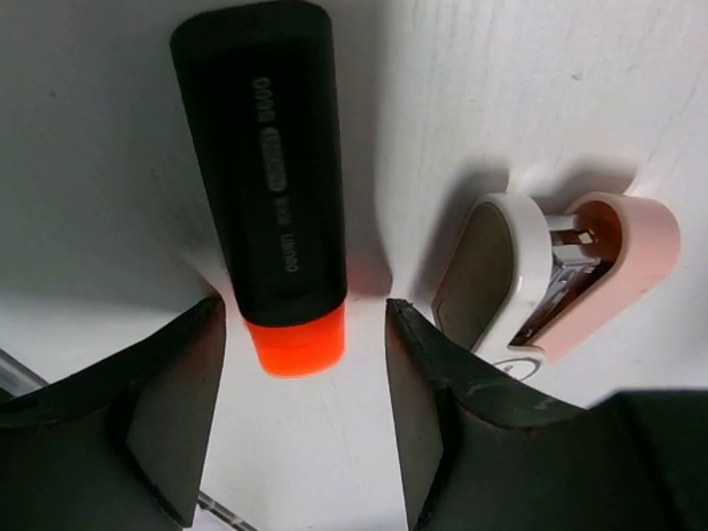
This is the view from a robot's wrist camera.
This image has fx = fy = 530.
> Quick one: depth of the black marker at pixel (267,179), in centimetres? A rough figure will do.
Approximately 9 cm.
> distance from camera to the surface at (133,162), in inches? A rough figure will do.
Approximately 4 in.
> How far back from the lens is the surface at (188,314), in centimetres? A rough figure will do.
Approximately 12 cm.
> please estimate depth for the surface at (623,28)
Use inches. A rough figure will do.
Approximately 4 in.
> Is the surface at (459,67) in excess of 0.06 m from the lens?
Yep.
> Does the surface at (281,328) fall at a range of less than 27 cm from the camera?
Yep.
